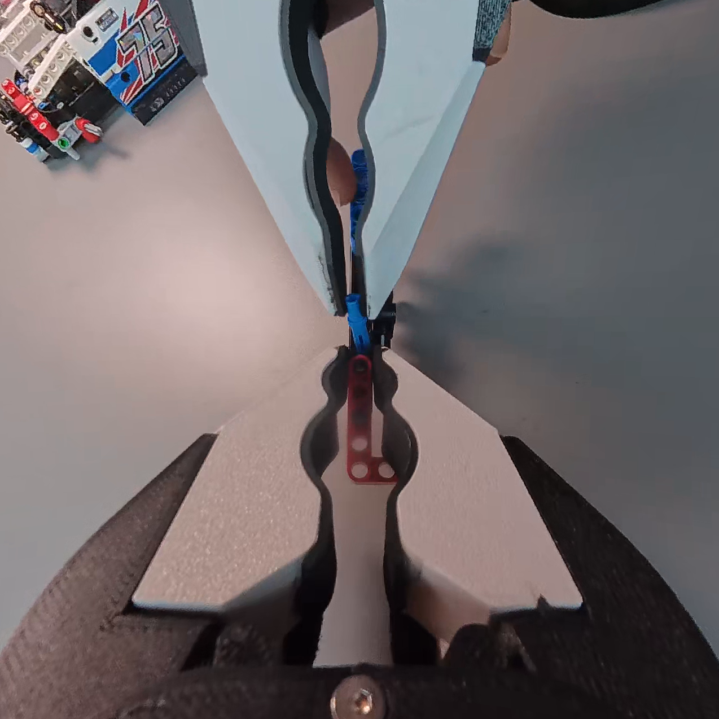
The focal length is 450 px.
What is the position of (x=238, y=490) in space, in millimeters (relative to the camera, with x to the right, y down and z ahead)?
(-22, 24, 81)

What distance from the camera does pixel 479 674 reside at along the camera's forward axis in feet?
0.16

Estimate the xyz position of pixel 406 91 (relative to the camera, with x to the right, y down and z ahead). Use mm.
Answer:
(10, -57, 102)

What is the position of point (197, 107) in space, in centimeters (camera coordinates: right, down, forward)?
(-9.8, -15.2, 29.1)

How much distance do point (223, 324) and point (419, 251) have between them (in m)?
0.09

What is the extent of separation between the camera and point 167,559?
68mm

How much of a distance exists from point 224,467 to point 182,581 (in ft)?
0.08

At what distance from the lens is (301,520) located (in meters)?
0.07

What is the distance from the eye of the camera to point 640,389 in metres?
0.14

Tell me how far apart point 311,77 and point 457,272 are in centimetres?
9.1

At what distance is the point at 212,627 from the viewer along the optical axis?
0.06 meters

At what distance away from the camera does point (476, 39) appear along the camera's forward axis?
3.80 inches

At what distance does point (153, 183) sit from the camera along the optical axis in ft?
0.90

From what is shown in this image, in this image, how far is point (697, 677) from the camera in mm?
53

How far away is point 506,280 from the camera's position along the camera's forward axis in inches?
6.95
